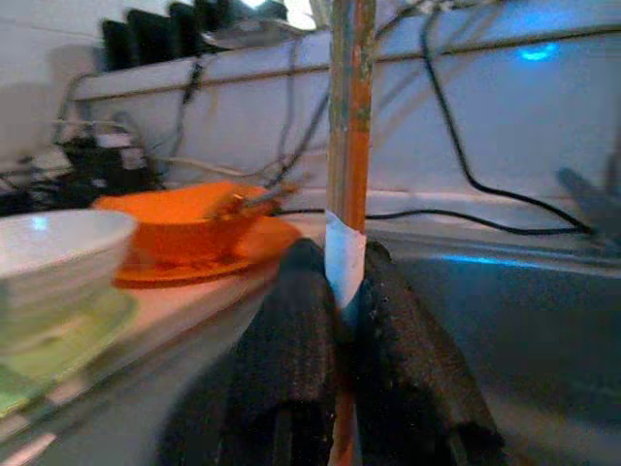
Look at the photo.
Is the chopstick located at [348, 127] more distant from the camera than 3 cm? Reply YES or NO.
YES.
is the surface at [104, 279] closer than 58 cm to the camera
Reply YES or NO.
YES.
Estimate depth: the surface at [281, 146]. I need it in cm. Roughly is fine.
Looks like 56 cm.
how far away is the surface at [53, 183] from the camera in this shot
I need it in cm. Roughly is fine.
It's 66 cm away.
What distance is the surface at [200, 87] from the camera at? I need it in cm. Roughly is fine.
It's about 62 cm away.
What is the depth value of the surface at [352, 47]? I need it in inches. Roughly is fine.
It's about 3 in away.
